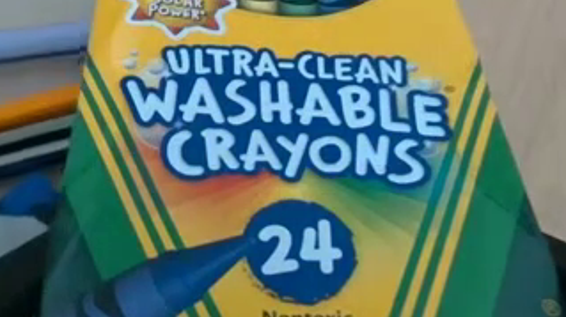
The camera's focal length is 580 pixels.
### distance camera the spot at pixel column 192, row 243
Round it.
Close to 3 in.

### Distance of the spot at pixel column 334, row 16 from camera < 2.8 in?
no

### 2 in: is the spot at pixel column 432, row 55 farther than that from the camera?
yes

### How far is the spot at pixel column 501, row 174 from me, looking through this camera? Round it.
3 in from the camera.

